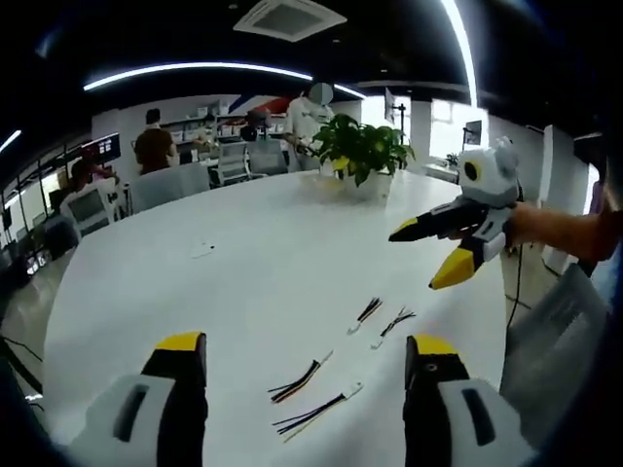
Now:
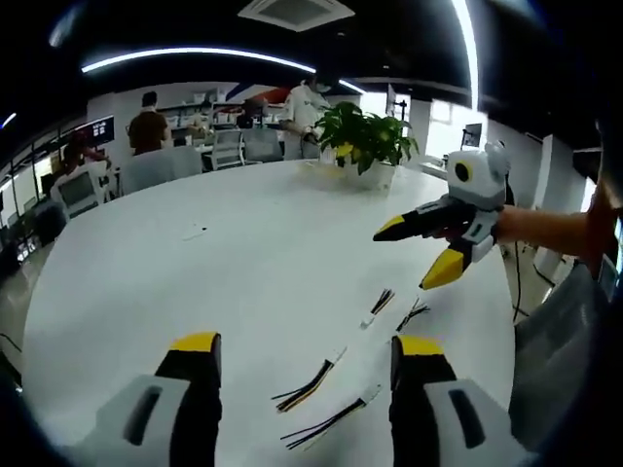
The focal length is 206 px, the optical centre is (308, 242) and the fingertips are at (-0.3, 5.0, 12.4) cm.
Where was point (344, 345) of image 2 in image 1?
[330, 349]
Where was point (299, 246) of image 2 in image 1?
[298, 260]
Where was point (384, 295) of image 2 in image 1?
[372, 303]
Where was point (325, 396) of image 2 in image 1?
[312, 391]
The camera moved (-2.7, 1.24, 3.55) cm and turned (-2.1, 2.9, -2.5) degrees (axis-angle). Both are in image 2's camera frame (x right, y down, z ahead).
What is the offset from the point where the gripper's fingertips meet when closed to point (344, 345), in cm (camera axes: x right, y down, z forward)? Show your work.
Same point in image 1: (330, 349)
Lens distortion: small
Corrected for the turn = (330, 349) rotated by (2.1, -2.9, 2.5) degrees = (315, 340)
Shift in x = 315 - 344 = -29 px
Pixels from centre = 315 - 308 = 7 px
Depth = (focal length * move right - pixels from centre * move ahead) / shift = (206 * (-2.7) - 7 * 3.55) / (-29) = (-556.2 - 24.85) / (-29) = -581.05 / (-29) = 20.0 cm
Right of the camera: about 3.8 cm
Down from the camera: about 11.1 cm
From the fingertips = (right, down, depth) - fingertips = (3.8, 11.1, 20.0) - (-0.3, 5.0, 12.4) = (4.1, 6.1, 7.6) cm
If I closed now, would that point be between the fingertips? no
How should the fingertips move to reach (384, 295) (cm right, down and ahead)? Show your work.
Same point in image 1: (372, 303)
Lens distortion: too large to triangulate
Depth: about 26.8 cm
Right of the camera: about 10.7 cm
Down from the camera: about 7.3 cm
From the fingertips = (right, down, depth) - fingertips = (10.7, 7.3, 26.8) - (-0.3, 5.0, 12.4) = (11.0, 2.3, 14.4) cm
If I closed now, would that point be between the fingertips? no
